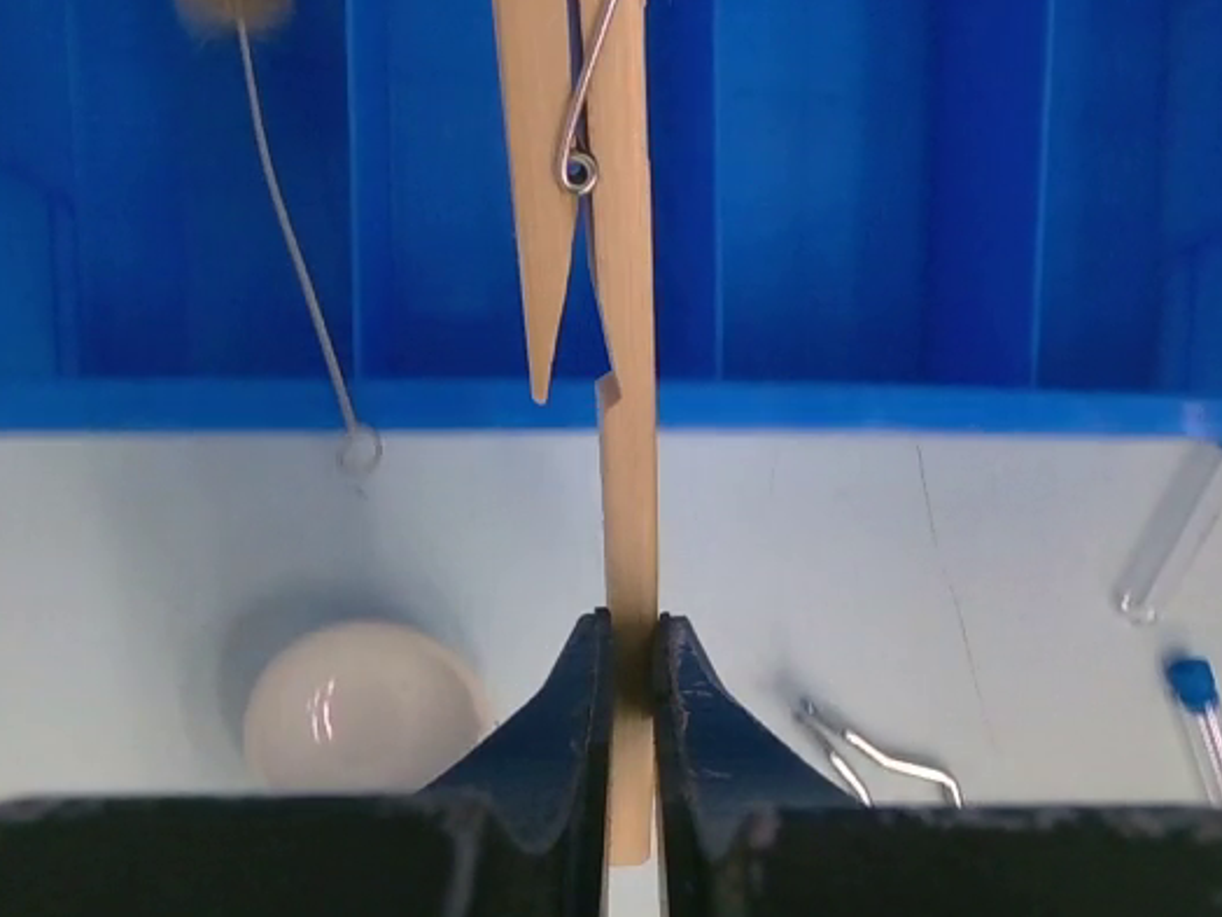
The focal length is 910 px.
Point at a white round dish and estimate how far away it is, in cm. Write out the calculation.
Position in the image: (364, 708)
Opposite edges: (250, 705), (486, 709)
Size in pixels = √((486 - 250)² + (709 - 705)²) = 236 px
Real size ≈ 6.5 cm
Distance from the camera = focal length · real size / size in pixels = 910 · 6.5 / 236 = 25.1 cm
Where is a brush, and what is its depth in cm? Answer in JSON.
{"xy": [246, 12], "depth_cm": 20.4}
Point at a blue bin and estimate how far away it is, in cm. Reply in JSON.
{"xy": [971, 194], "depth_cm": 25.5}
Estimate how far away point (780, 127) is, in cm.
26.9
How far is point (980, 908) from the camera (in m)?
0.03
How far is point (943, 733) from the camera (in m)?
0.30
